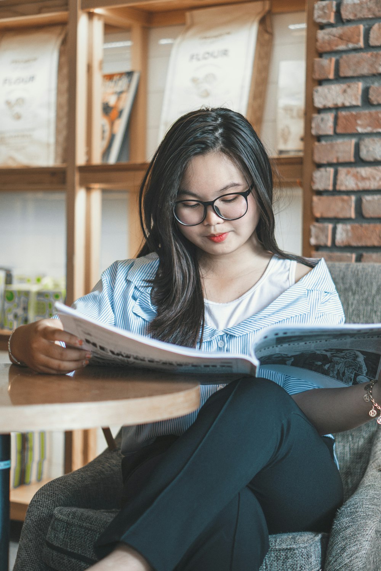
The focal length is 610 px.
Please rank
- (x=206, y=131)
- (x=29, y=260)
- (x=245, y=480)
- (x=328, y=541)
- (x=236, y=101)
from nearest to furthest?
(x=245, y=480) → (x=328, y=541) → (x=206, y=131) → (x=236, y=101) → (x=29, y=260)

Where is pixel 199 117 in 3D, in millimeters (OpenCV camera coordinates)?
(19, -349, 1278)

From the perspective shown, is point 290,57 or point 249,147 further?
point 290,57

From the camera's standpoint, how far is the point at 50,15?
7.25 feet

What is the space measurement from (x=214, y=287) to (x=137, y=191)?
0.90m

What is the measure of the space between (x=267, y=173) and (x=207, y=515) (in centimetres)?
73

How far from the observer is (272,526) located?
1048mm

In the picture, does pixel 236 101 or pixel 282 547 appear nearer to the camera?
pixel 282 547

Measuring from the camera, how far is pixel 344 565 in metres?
0.96

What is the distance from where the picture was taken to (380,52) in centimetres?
168

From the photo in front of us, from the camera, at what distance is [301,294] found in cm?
123

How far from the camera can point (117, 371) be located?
98 centimetres

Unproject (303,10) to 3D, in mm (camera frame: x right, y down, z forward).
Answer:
(368, -894, 1995)

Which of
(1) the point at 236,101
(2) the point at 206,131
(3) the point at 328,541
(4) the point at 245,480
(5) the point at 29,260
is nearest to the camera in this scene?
(4) the point at 245,480

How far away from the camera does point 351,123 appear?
172cm

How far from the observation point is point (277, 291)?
4.19 ft

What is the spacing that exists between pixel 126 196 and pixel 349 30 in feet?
3.27

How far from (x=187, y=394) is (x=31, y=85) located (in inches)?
73.4

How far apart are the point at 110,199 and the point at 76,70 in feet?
1.56

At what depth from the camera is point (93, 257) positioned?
7.31 ft

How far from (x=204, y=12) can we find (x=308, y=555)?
177 cm

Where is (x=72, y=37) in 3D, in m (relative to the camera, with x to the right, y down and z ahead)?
(-0.41, -0.86, 2.12)

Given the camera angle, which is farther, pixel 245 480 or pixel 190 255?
pixel 190 255
